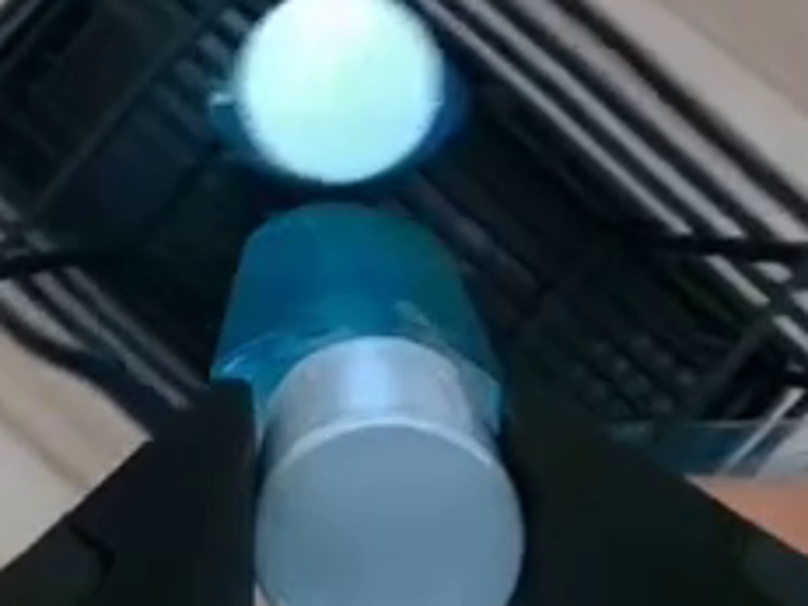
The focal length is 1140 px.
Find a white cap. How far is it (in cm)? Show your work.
Location: (341, 68)
Edges: (266, 158), (412, 12)
Size in the image = √((412 - 266)² + (158 - 12)²) = 206 px
Real size ≈ 2.4 cm
Distance = focal length · real size / size in the image = 1140 · 2.4 / 206 = 13.3 cm
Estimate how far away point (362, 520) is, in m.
0.092
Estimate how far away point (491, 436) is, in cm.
9.6
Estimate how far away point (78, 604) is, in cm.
6.4
